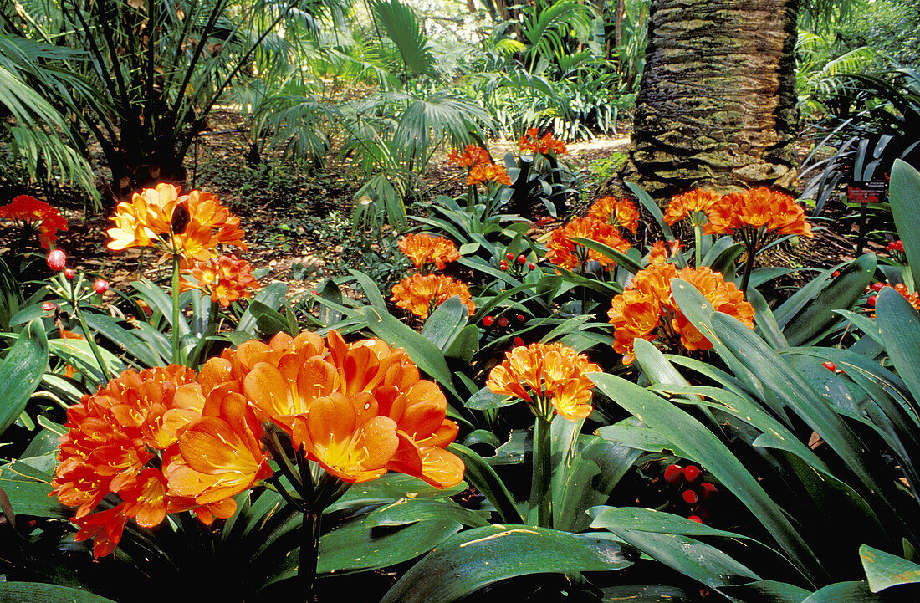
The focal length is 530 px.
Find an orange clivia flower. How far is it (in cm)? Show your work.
Position in the image: (123, 450)
Opposite edges: (77, 539), (171, 365)
Size in the image = √((171 − 77)² + (539 − 365)²) = 198 px
Real size ≈ 16.5 cm
Distance from the camera = focal length × real size ÷ size in the image = 530 × 16.5 ÷ 198 = 44.2 cm
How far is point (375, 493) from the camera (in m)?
0.609
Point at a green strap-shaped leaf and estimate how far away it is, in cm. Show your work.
Position in the image: (710, 459)
Opposite edges: (592, 373), (822, 569)
Size in the image = √((822 − 592)² + (569 − 373)²) = 302 px
Real size ≈ 31.3 cm
Distance from the camera = focal length × real size ÷ size in the image = 530 × 31.3 ÷ 302 = 54.9 cm
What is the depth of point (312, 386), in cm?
38.2
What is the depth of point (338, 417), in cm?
35.3
